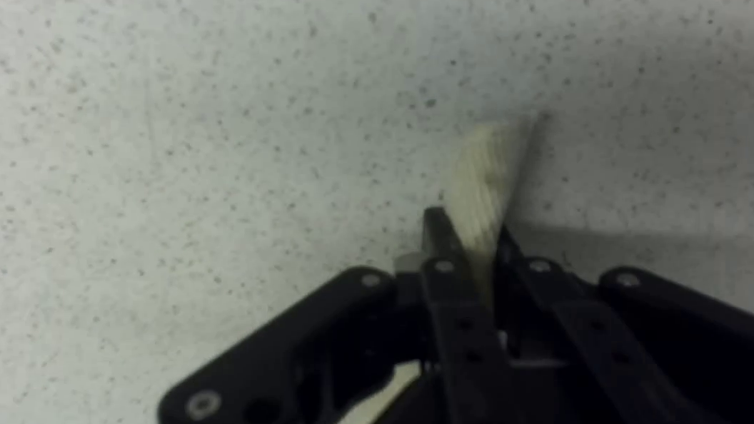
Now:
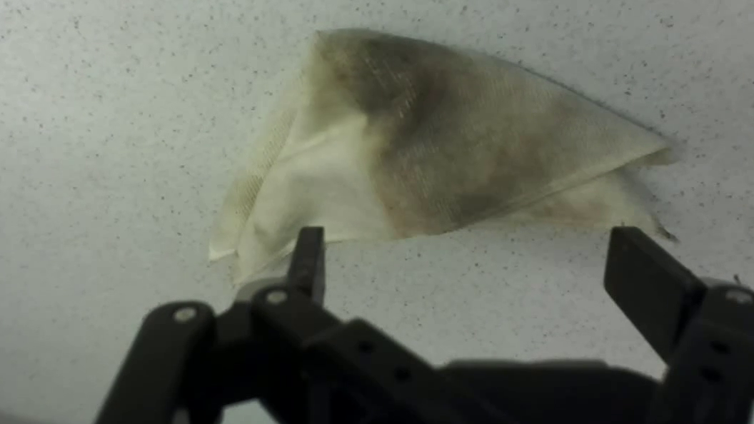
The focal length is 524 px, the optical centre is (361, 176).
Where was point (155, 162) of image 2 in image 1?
out of view
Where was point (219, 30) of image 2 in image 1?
[49, 338]
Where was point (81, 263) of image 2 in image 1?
out of view
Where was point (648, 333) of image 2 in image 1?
on the gripper
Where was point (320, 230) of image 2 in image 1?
on the gripper
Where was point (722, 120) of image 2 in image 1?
hidden
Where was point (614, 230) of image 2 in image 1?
on the gripper
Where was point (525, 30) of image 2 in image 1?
hidden
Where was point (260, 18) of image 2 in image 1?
[101, 319]
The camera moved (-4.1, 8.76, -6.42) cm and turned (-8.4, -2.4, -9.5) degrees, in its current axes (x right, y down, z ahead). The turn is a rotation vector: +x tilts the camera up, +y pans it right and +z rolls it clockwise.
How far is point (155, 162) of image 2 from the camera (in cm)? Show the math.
Match in image 1: out of view, so can't triangulate
Depth ≈ 31.9 cm
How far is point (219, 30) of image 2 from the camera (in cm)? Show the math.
Match in image 1: (49, 338)
Lens distortion: small
Corrected for the turn = (49, 338) rotated by (8.4, 2.4, 9.5) degrees = (71, 206)
Shift in y = 206 − 30 = 176 px
Pixels from centre = 206 − 176 = 30 px
Depth = (focal length × move down − pixels from centre × move ahead) ÷ shift = (524 × 8.76 − 30 × (-6.42)) ÷ 176 = (4590.24 − (-192.6)) ÷ 176 = 4782.84 ÷ 176 = 27.2 cm
